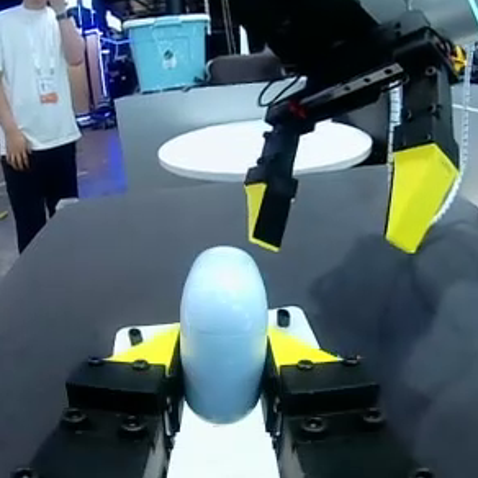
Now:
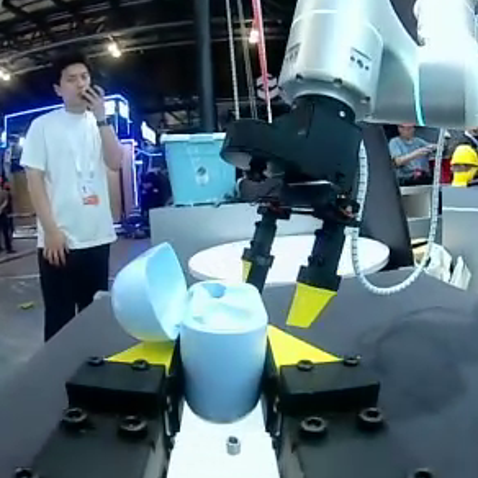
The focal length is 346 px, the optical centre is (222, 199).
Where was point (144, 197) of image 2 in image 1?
[112, 85]
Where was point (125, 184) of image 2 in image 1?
[92, 75]
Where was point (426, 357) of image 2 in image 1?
[429, 278]
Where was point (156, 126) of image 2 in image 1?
[121, 14]
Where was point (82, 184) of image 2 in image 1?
[41, 81]
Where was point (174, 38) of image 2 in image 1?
out of view
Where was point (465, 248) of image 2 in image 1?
hidden
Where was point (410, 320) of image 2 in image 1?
hidden
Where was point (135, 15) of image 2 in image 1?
out of view
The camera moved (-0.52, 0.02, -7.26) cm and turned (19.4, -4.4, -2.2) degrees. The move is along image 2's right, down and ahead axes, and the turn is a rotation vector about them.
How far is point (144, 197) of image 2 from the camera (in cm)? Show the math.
In image 1: (112, 85)
Lens distortion: too large to triangulate
Estimated depth: about 513.5 cm
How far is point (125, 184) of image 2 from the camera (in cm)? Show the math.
In image 1: (92, 75)
Lens distortion: too large to triangulate
Estimated depth: about 510.5 cm
